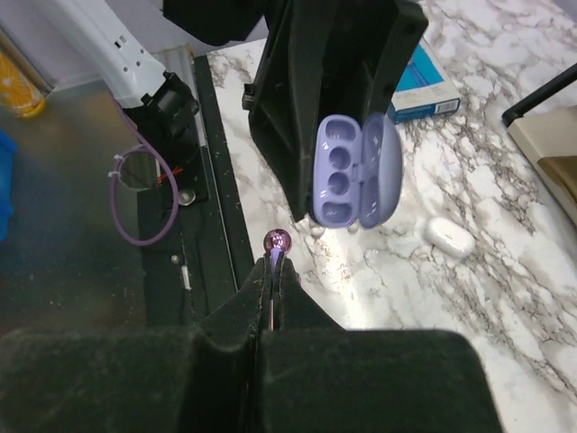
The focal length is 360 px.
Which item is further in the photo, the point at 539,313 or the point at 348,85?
the point at 539,313

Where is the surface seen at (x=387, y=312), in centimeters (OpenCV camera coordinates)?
(12.2, 11.9, 44.7)

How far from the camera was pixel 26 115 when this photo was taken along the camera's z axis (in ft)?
2.151

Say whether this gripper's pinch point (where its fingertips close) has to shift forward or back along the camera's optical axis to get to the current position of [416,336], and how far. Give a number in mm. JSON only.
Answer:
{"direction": "back", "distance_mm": 115}

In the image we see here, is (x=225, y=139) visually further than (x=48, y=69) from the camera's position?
No

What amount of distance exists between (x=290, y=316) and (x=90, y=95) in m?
0.761

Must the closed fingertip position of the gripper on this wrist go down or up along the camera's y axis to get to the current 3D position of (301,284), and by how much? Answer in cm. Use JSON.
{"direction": "down", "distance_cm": 6.9}

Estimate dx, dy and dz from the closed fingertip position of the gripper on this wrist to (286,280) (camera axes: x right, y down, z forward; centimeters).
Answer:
(0.5, 0.0, -3.6)

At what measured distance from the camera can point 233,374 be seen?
0.048m

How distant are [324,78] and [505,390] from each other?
1.324ft

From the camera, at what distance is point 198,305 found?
470 mm

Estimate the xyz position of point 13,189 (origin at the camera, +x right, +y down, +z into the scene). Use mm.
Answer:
(-466, -48, 587)

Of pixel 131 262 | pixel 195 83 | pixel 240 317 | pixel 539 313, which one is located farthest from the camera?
pixel 195 83

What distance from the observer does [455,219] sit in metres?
0.499

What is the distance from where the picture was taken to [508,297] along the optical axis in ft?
1.455

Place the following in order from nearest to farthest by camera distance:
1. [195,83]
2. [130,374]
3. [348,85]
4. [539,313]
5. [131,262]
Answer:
1. [130,374]
2. [348,85]
3. [539,313]
4. [131,262]
5. [195,83]

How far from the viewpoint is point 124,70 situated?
0.421m

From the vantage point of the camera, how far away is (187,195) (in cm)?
54.9

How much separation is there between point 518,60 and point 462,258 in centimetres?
42.2

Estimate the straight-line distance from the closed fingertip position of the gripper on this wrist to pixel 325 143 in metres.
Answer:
0.081

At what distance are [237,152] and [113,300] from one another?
0.959 ft

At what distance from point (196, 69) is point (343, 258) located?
0.487 meters

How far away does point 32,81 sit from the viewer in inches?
25.81

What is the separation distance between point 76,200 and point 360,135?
0.532 m

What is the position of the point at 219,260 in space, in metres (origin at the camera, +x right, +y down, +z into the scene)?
(-0.101, 0.059, 0.500)

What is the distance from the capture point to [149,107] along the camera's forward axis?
1.464 feet
